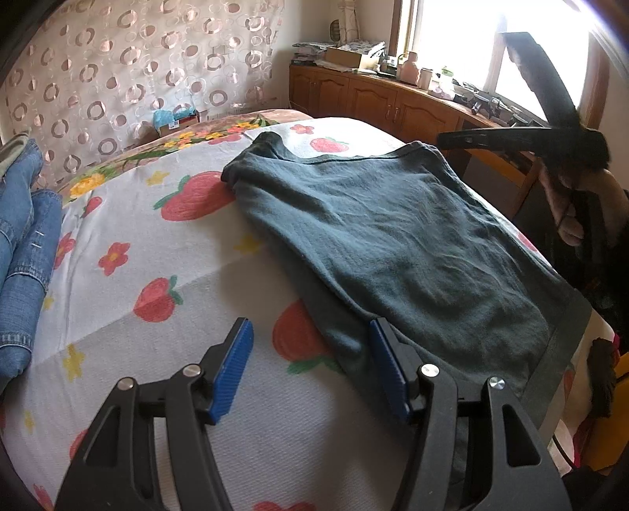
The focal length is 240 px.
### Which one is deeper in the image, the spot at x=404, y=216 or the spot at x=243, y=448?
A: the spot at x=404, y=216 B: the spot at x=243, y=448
A

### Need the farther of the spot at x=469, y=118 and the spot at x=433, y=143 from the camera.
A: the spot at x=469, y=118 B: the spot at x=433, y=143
B

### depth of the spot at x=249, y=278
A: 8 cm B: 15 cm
B

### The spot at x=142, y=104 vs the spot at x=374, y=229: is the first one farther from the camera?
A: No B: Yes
B

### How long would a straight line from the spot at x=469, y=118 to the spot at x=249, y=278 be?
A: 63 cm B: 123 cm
B

